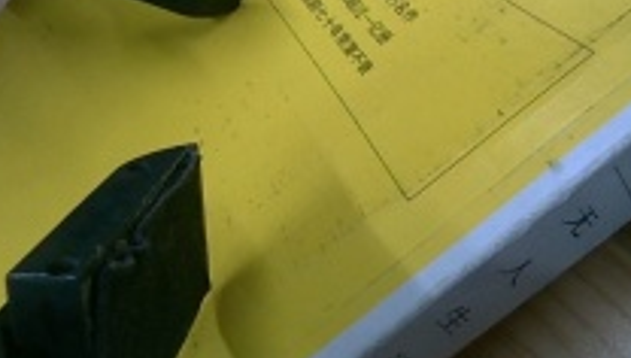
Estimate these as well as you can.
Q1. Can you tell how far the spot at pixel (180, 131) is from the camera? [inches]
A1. Close to 5.3 in.

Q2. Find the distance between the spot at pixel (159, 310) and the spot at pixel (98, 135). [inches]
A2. I'd say 3.2 in.

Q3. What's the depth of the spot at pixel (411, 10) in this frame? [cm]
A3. 10.7 cm from the camera.

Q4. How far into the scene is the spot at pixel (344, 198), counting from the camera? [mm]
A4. Roughly 98 mm.

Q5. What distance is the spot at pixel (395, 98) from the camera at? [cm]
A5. Roughly 10.0 cm.

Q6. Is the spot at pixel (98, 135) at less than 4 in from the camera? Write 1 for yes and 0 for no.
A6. 0

